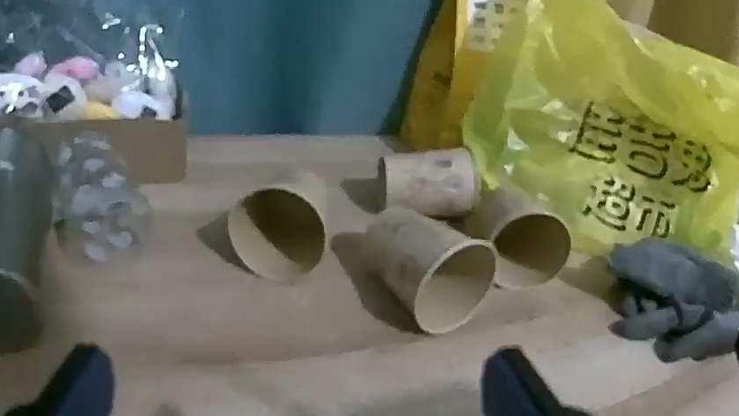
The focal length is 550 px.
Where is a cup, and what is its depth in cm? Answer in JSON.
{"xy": [410, 257], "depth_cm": 33.4}
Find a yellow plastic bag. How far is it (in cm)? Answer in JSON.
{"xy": [631, 133], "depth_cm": 43.4}
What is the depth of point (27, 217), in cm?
27.6
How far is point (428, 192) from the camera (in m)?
0.44
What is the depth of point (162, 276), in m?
0.34
